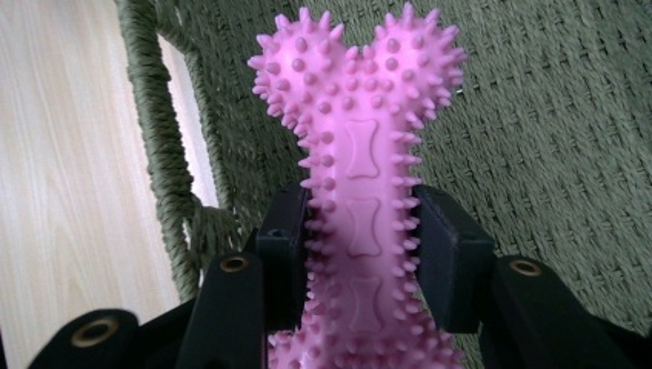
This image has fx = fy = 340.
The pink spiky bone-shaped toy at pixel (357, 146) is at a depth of 77 millimetres.
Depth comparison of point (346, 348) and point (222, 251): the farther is point (222, 251).
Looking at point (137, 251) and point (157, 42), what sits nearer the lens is point (157, 42).
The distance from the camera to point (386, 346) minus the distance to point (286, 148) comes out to -148 millimetres.
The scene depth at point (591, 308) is 189 millimetres.
